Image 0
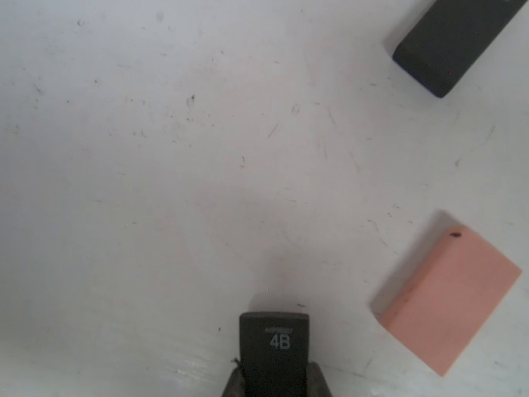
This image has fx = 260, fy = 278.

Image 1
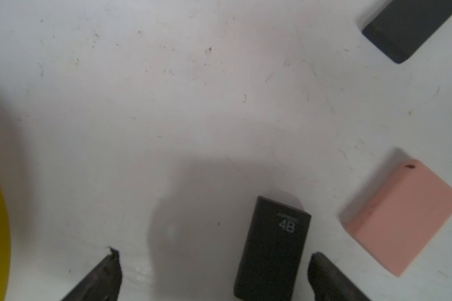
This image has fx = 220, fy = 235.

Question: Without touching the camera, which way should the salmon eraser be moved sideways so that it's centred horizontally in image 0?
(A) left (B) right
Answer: A

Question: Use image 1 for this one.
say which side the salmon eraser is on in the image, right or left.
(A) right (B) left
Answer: A

